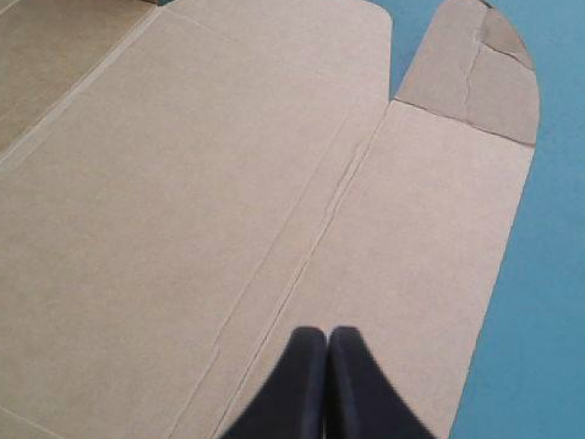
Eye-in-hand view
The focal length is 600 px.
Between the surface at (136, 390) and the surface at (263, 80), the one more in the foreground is the surface at (136, 390).
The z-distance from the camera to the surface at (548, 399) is 29.2 cm.
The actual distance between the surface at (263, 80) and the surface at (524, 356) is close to 23.9 cm.
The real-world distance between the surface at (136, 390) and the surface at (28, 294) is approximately 7.7 cm.
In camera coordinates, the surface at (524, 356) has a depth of 30.4 cm.
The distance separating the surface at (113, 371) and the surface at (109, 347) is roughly 1.2 cm.
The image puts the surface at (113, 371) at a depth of 29.0 cm.
